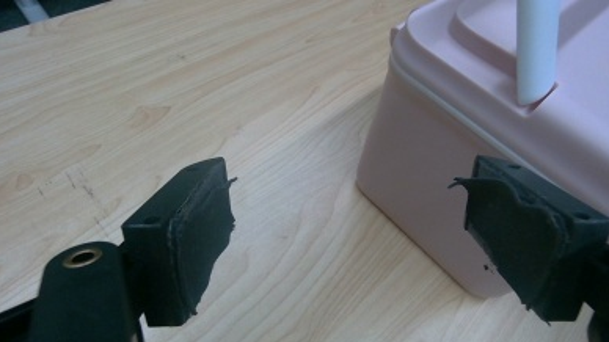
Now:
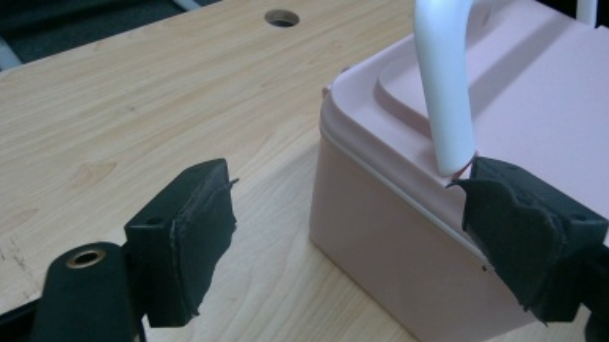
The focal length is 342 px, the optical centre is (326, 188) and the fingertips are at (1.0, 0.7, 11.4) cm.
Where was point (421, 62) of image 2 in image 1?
out of view
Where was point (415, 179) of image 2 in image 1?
[491, 111]
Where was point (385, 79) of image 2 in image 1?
[463, 13]
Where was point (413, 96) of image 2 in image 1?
[492, 28]
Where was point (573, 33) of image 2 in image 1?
out of view
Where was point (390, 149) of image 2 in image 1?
[466, 80]
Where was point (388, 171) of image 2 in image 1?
[461, 104]
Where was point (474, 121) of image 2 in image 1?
[559, 50]
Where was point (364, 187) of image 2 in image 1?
[431, 124]
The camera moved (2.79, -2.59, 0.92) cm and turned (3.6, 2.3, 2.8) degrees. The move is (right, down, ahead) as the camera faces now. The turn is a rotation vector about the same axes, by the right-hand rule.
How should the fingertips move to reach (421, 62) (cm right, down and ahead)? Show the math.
Match in image 1: out of view, so can't triangulate
Estimated depth ≈ 12.1 cm
Right of the camera = (x - centre x) · depth / focal length = (421 - 326) · 12.1 / 342 = 3.4 cm
Down from the camera = (y - centre y) · depth / focal length = (62 - 188) · 12.1 / 342 = -4.5 cm
From the fingertips = (right, down, depth) - fingertips = (3.4, -4.5, 12.1) - (1.0, 0.7, 11.4) = (2.4, -5.2, 0.7) cm
Between the fingers? no
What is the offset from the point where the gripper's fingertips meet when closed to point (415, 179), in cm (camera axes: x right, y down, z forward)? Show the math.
Match in image 1: (491, 111)
Lens distortion: small
With the camera's turn undone = (491, 111) rotated by (-3.6, -2.3, -2.8) degrees = (469, 127)
Shift in x = 469 - 415 = 54 px
Pixels from centre = 469 - 326 = 143 px
Depth = (focal length · move right - pixels from centre · move ahead) / shift = (342 · 2.79 - 143 · 0.92) / 54 = (954.18 - 131.56) / 54 = 822.62 / 54 = 15.2 cm
Right of the camera = (x - centre x) · depth / focal length = (415 - 326) · 15.2 / 342 = 4.0 cm
Down from the camera = (y - centre y) · depth / focal length = (179 - 188) · 15.2 / 342 = -0.4 cm
From the fingertips = (right, down, depth) - fingertips = (4.0, -0.4, 15.2) - (1.0, 0.7, 11.4) = (3.0, -1.1, 3.8) cm
Between the fingers? no
